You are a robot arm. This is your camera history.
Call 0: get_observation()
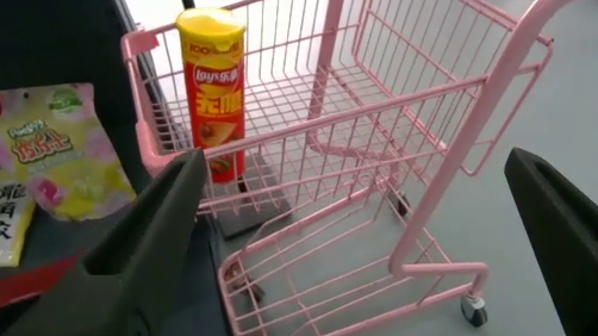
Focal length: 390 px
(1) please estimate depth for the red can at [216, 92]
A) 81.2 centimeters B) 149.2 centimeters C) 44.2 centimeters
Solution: C
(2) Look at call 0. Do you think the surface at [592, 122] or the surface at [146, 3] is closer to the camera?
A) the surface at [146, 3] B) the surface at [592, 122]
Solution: B
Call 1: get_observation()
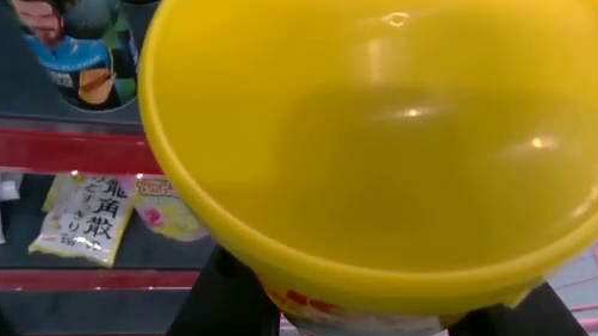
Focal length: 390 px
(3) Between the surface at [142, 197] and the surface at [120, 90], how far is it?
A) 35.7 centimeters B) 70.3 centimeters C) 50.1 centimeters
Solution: A
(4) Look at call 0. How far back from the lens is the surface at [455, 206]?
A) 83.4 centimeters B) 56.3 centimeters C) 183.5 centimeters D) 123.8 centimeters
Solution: D
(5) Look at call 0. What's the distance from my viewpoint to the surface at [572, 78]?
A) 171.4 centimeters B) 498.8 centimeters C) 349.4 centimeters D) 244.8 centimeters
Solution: A
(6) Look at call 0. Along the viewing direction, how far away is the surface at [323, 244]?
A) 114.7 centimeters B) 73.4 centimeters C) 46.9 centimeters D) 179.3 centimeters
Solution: A
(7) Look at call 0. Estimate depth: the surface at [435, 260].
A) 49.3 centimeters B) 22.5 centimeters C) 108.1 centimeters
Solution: C
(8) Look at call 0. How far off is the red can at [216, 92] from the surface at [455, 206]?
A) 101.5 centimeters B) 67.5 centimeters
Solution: A
